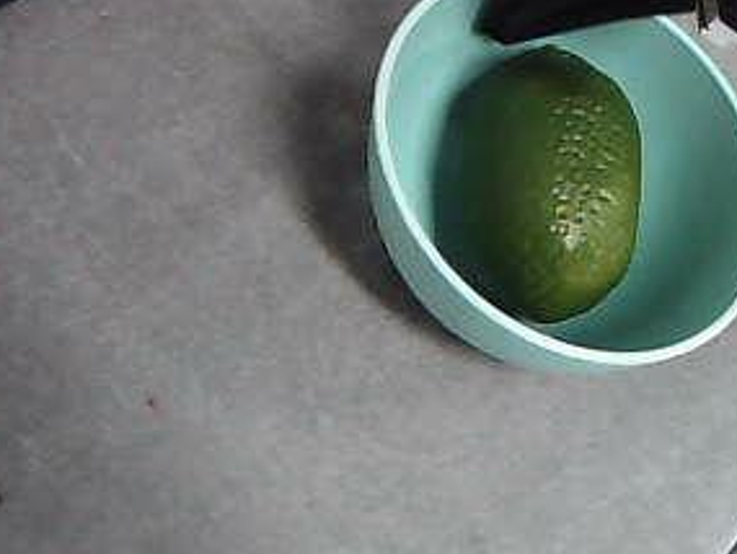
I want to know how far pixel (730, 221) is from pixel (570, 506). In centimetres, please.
9.8 centimetres
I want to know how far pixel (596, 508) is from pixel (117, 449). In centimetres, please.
13.7 centimetres
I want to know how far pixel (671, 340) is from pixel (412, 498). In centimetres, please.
8.5 centimetres
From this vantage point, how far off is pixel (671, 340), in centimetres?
31.1 centimetres
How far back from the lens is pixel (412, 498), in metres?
0.328 metres
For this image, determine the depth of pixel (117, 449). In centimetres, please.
31.0 centimetres
